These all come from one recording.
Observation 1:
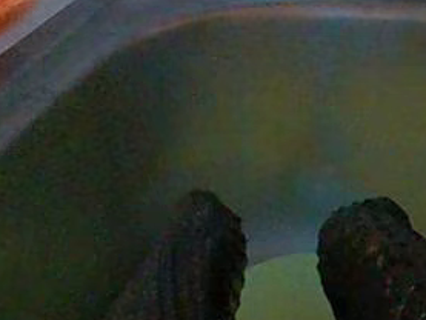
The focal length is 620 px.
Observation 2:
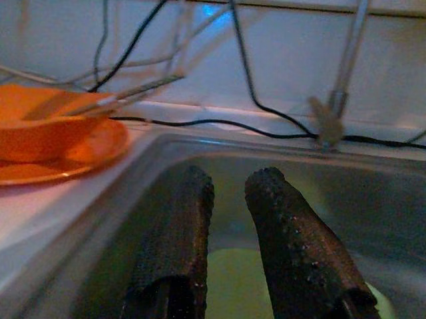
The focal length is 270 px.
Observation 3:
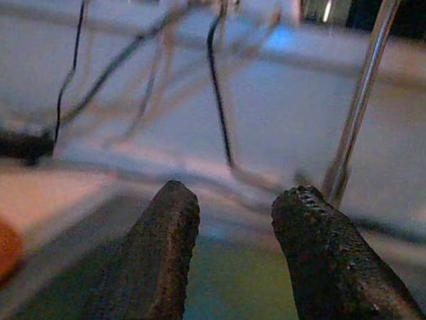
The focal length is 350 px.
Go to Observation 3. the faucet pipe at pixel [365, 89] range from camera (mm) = 353
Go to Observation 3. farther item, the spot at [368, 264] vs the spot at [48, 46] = spot at [48, 46]
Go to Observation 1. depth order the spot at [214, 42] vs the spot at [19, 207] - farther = spot at [214, 42]
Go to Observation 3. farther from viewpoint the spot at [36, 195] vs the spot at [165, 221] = spot at [36, 195]
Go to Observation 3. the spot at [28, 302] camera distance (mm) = 236
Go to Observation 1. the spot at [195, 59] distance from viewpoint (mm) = 306
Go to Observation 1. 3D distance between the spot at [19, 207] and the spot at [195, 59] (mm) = 135
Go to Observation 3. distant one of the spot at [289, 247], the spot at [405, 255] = spot at [405, 255]
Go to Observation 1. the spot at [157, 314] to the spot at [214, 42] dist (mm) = 252
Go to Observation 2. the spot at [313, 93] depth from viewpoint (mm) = 407
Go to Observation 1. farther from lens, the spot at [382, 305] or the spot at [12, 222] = spot at [12, 222]
